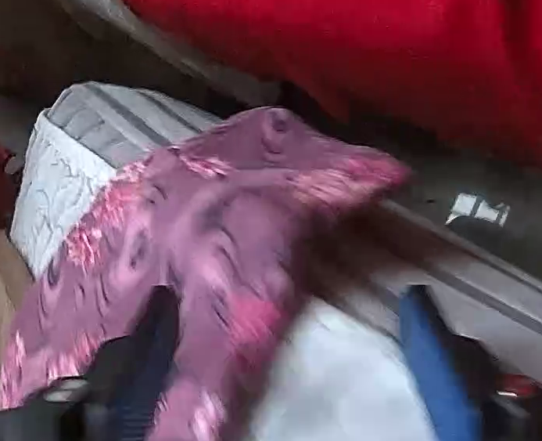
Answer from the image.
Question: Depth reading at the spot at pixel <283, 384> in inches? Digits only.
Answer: 4.6

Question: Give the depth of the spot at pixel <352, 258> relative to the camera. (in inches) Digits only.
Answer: 5.5

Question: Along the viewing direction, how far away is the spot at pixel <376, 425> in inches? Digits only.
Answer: 4.0

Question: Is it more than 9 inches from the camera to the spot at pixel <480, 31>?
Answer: No

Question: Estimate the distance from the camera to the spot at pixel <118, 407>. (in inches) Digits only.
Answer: 2.9

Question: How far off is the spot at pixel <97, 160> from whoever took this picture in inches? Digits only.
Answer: 8.7

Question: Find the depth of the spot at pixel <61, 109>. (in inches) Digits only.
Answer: 11.0

